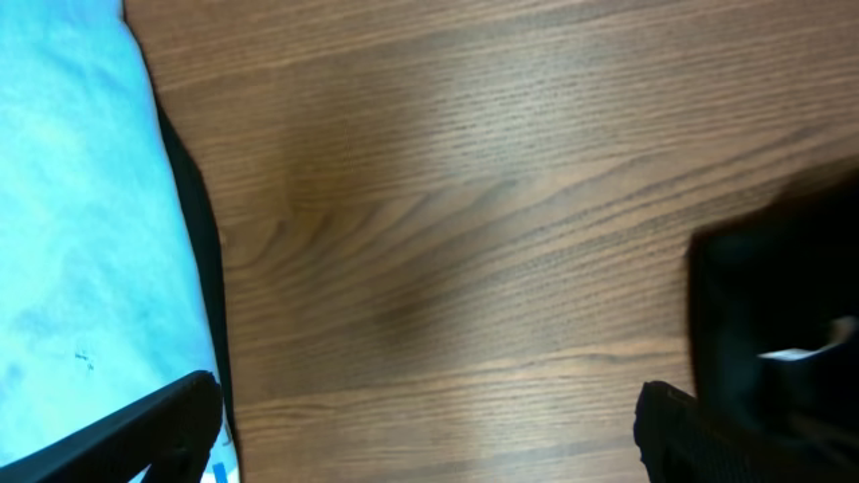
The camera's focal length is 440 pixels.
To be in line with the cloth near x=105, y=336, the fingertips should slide 20 centimeters left.
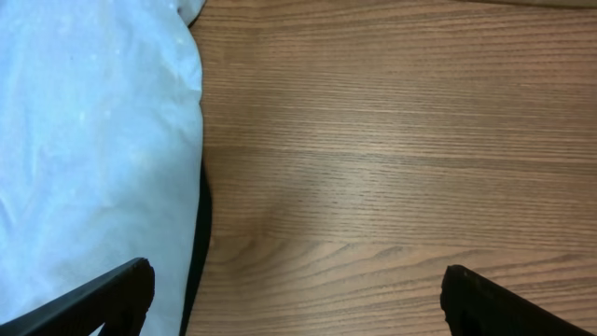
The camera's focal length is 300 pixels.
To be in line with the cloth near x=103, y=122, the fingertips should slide 17 centimeters left.
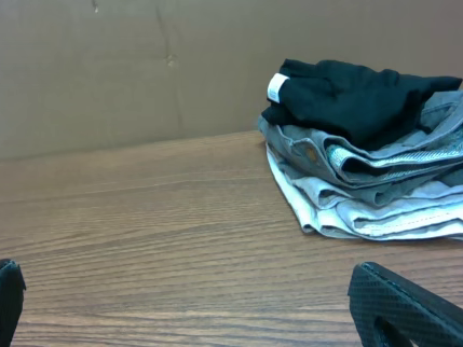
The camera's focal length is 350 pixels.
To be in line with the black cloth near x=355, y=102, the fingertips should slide 18 centimeters right.
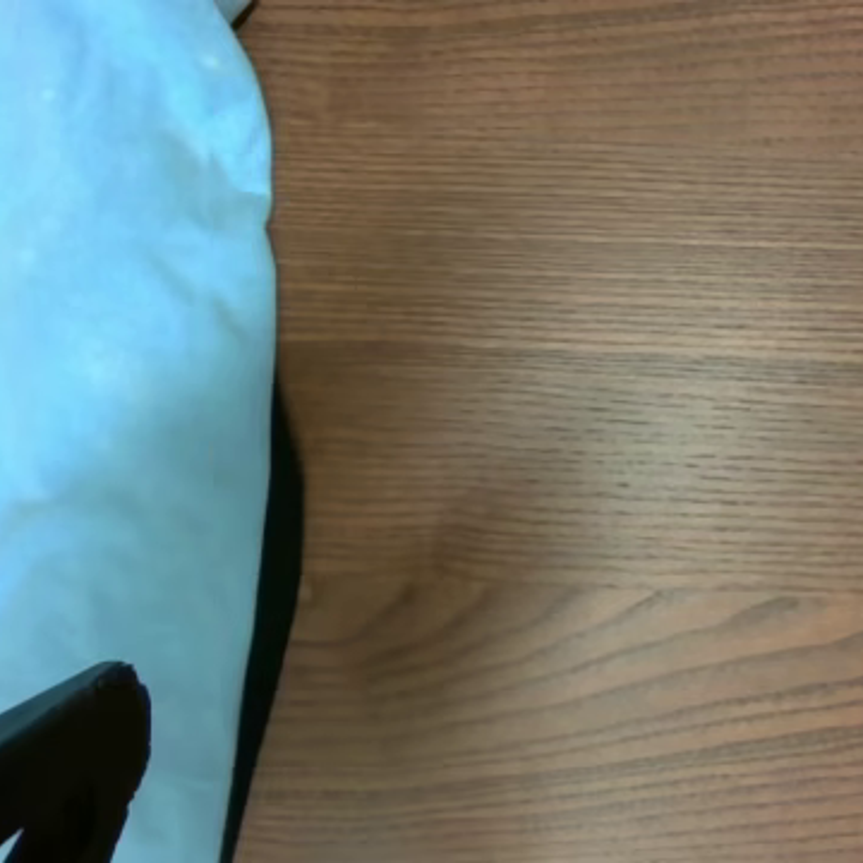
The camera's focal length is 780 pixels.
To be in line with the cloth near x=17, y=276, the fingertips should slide 17 centimeters left.
